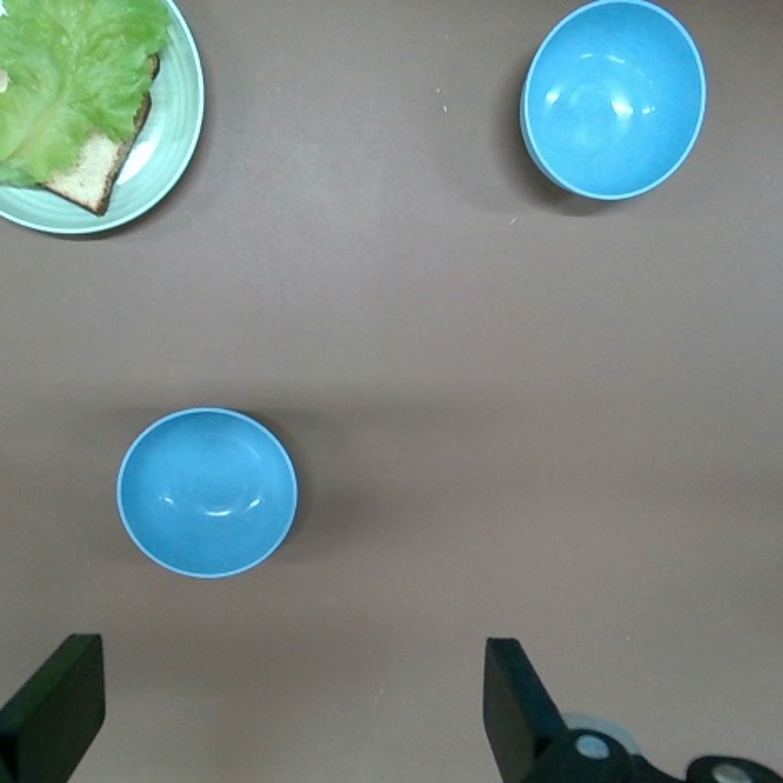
[INFO] the blue bowl at (207, 492) / the green plate at (177, 125) distance: 0.28 meters
[INFO] range to the brighter sky-blue bowl at (613, 100): 0.49 meters
[INFO] the blue bowl at (207, 492) breadth: 0.13 meters
